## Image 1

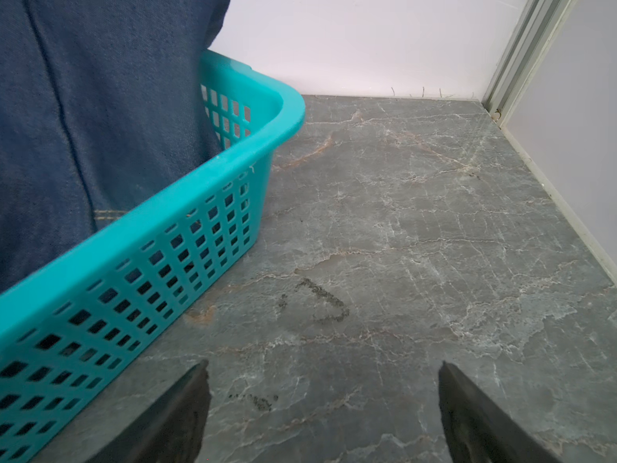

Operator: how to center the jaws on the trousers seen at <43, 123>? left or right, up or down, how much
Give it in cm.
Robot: Move 13 cm to the left and 7 cm up to align with the trousers seen at <43, 123>.
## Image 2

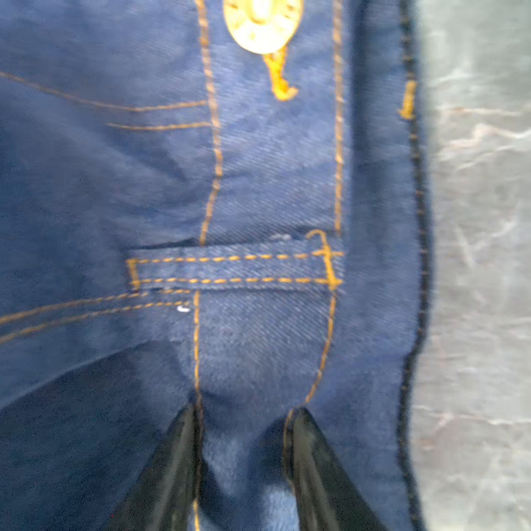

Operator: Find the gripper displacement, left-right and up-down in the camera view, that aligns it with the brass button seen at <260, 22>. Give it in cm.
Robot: Shift 1 cm to the right and 10 cm up.
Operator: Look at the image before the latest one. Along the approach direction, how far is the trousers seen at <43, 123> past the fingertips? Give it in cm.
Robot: About 8 cm.
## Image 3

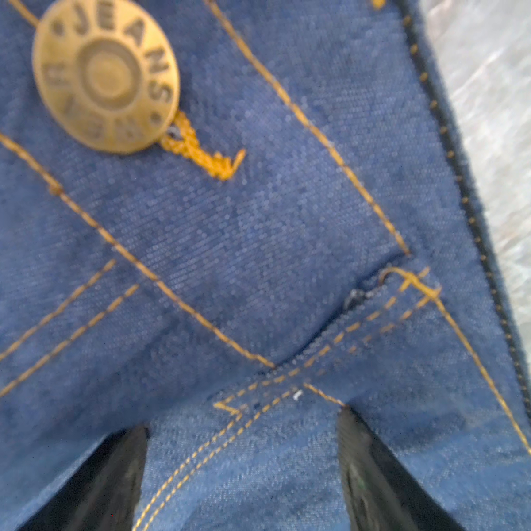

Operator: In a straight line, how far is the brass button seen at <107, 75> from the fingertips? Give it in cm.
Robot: Around 9 cm, I'd say.
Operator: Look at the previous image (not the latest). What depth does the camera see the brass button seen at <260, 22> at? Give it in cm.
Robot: It's 8 cm away.
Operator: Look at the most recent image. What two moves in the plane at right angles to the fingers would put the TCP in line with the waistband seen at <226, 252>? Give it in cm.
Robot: Translate 0 cm to the left and 6 cm up.
